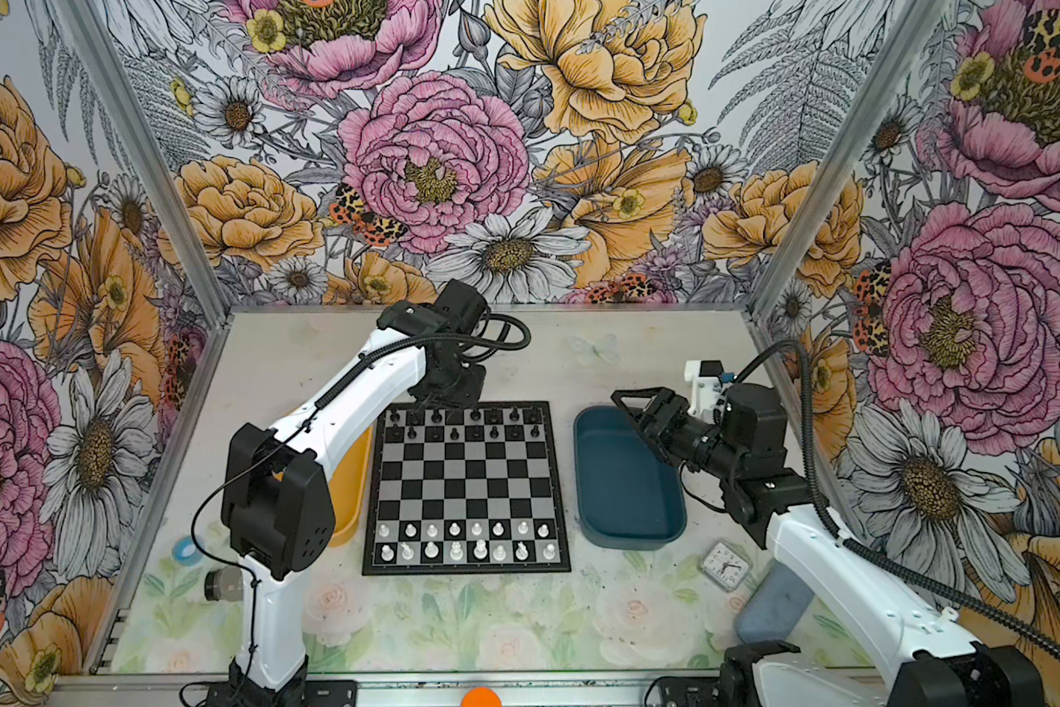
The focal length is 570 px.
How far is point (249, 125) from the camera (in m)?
0.963
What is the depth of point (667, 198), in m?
1.075
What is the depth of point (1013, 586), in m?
0.704
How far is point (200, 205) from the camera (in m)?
1.075
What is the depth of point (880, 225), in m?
0.919
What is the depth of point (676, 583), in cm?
86.5
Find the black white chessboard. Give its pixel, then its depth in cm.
(463, 487), 94.7 cm
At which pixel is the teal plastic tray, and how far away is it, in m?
(629, 497), 0.932 m
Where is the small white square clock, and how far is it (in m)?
(723, 564), 0.863 m
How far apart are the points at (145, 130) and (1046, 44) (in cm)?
124.0
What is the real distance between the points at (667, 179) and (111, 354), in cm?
99.5
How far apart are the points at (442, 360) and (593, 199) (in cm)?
57.8
